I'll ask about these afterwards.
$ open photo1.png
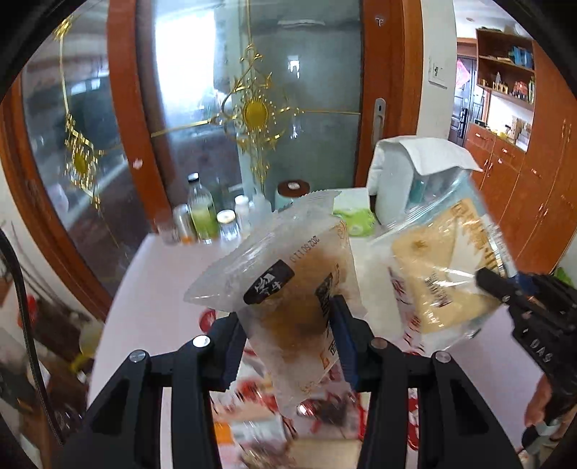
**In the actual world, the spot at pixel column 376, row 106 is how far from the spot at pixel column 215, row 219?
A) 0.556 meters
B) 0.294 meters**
A

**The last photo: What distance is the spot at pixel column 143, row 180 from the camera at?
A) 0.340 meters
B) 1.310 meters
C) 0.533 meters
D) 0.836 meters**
C

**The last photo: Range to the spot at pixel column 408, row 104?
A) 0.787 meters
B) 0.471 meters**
B

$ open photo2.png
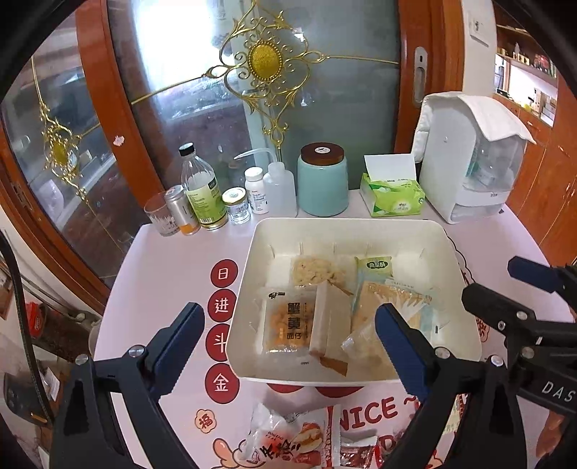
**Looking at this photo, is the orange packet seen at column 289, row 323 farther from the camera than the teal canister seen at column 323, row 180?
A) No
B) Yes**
A

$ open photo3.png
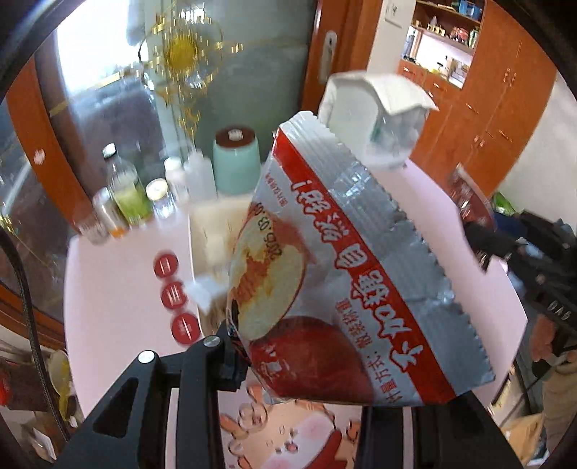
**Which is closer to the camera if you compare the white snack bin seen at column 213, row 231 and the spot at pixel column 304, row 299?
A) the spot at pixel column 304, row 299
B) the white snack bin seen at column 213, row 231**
A

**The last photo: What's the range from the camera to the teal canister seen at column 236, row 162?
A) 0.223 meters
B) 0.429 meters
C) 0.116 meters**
B

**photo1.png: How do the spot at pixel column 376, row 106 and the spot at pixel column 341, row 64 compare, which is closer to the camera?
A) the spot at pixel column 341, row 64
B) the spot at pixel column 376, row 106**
A

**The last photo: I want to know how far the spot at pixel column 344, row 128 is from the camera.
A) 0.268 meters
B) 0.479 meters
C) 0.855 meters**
B

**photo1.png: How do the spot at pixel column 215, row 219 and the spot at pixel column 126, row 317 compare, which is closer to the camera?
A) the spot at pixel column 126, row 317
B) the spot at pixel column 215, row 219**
A

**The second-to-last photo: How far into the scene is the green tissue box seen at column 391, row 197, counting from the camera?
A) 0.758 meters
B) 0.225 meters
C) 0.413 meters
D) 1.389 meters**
C

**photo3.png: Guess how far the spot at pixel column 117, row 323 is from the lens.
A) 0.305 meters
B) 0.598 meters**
A

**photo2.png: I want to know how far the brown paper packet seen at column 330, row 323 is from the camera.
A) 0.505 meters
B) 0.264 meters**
B

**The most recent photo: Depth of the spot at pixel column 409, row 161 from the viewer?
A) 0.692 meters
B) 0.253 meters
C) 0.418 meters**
A

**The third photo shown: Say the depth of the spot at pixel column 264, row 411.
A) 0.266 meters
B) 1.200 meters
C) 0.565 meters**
A

